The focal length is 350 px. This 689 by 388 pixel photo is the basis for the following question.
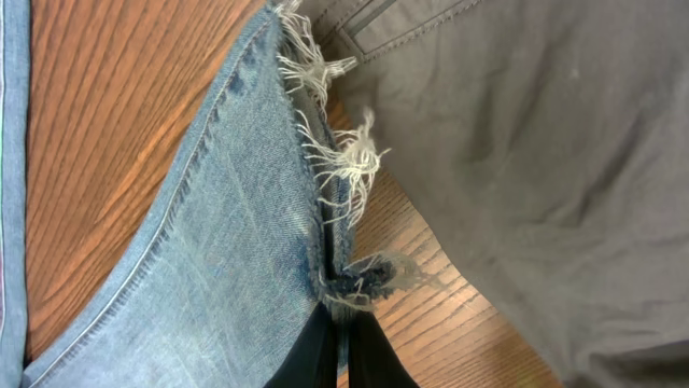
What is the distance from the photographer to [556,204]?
0.18 metres

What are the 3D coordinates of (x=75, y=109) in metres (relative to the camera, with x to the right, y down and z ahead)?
(-0.193, -0.060, 0.251)

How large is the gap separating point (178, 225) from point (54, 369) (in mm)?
293

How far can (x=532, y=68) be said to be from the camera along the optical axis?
0.16 metres

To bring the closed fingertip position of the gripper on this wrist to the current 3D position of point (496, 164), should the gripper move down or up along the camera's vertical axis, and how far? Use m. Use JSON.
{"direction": "up", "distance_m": 0.049}

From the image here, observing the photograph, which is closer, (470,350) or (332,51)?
(332,51)

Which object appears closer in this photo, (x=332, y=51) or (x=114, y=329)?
(x=332, y=51)

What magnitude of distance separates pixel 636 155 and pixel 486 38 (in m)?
0.09

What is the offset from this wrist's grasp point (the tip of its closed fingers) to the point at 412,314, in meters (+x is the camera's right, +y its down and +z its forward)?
(0.052, 0.052, 0.156)

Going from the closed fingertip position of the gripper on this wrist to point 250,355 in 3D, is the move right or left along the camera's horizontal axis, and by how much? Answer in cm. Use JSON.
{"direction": "left", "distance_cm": 7.0}

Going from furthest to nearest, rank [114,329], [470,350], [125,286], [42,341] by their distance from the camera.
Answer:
[42,341] > [114,329] > [125,286] > [470,350]

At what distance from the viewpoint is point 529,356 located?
0.792 ft

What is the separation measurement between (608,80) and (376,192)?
5.04 inches

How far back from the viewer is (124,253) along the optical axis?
294mm

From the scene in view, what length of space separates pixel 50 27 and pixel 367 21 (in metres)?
0.22

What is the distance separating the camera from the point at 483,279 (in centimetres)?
22.1

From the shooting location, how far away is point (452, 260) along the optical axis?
221mm

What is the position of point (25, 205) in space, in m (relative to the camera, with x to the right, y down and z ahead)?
(-0.276, 0.011, 0.302)

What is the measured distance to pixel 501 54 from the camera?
157mm

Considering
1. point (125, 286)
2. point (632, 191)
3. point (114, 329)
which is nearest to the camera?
point (632, 191)

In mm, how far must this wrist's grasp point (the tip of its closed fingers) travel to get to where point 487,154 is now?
125

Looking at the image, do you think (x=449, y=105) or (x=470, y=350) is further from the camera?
(x=470, y=350)

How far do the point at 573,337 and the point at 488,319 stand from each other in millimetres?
50

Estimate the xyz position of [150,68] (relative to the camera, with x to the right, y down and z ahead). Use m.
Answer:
(-0.125, -0.081, 0.226)

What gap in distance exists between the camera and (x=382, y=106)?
0.600ft

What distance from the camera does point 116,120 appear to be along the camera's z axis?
0.25m

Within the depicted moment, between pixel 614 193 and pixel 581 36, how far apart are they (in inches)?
3.11
